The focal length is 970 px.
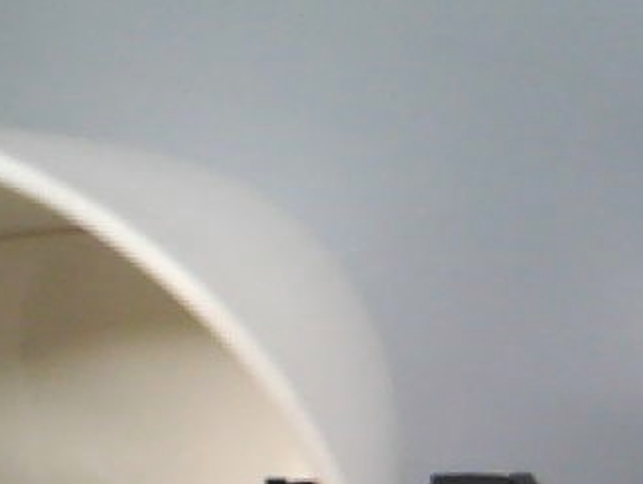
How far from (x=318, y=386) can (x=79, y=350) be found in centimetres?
12.0

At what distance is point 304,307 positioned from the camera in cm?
32.7

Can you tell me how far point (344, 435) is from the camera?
238 mm

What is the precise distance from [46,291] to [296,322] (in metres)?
0.146

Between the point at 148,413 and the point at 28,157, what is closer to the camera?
the point at 148,413

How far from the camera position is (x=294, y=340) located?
0.263 meters

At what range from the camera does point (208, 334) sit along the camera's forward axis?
0.533 ft

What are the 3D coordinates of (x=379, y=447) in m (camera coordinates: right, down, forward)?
(0.021, 0.074, 0.346)

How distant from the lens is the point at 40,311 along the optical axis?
162 mm

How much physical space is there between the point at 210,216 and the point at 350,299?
0.225 ft

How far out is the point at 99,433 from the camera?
0.534ft

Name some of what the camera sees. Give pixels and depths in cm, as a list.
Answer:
- small cream-white glossy plastic bin [66, 435]: 16.2 cm

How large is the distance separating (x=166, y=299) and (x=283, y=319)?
12.3cm

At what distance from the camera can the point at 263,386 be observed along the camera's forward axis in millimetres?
163

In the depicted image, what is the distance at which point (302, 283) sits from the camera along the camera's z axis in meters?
0.377

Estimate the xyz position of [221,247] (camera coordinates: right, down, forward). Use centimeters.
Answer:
(-4.0, 0.3, 40.0)
